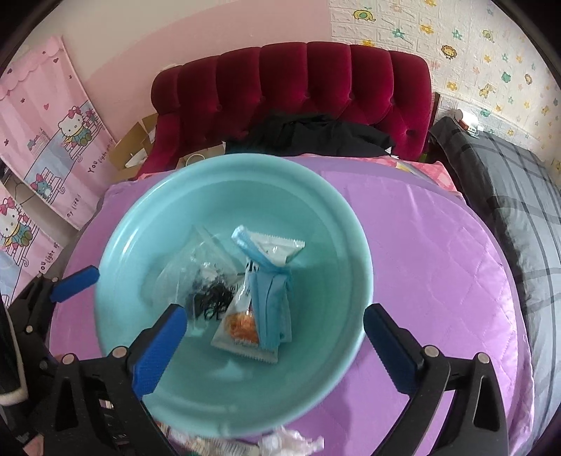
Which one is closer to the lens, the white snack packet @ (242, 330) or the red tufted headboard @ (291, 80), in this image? The white snack packet.
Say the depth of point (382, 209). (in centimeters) 27.0 cm.
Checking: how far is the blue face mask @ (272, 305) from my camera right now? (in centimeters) 18.8 cm.
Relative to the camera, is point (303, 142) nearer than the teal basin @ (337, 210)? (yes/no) No.
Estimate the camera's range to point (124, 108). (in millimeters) 862 mm.
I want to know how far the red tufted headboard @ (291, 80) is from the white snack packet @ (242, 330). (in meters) 0.843 m.
